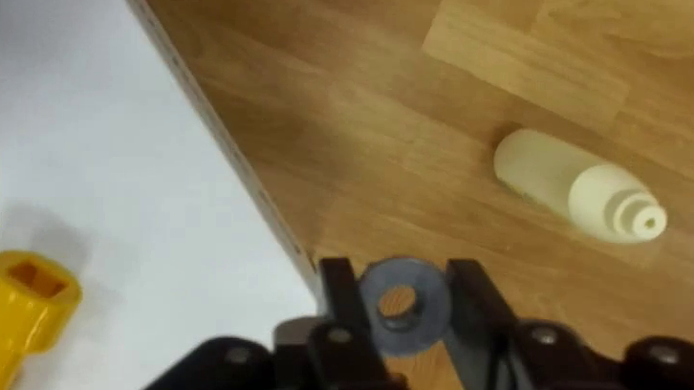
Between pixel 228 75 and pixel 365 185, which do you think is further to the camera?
pixel 365 185

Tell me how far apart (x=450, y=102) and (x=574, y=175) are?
7.8 cm

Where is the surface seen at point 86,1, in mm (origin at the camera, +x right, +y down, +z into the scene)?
(-78, -58, 206)

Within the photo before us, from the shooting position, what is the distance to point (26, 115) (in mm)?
211

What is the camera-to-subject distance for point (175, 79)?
0.712 ft

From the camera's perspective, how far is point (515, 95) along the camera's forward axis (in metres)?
0.36

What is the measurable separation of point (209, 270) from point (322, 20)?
0.15 metres

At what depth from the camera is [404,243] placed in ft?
1.20

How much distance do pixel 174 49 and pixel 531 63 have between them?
0.564 ft

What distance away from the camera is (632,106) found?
0.37m

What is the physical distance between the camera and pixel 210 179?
0.744 feet

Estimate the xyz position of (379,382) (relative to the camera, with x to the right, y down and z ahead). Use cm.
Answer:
(0.5, 2.9, 10.6)

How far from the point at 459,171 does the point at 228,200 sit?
0.537 feet

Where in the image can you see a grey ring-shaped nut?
(430, 314)

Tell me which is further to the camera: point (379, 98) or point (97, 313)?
point (379, 98)

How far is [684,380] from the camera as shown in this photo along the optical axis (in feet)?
0.39

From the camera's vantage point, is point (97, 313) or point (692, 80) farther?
point (692, 80)

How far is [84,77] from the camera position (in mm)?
211

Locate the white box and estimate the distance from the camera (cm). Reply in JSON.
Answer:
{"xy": [124, 191], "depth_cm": 22.3}
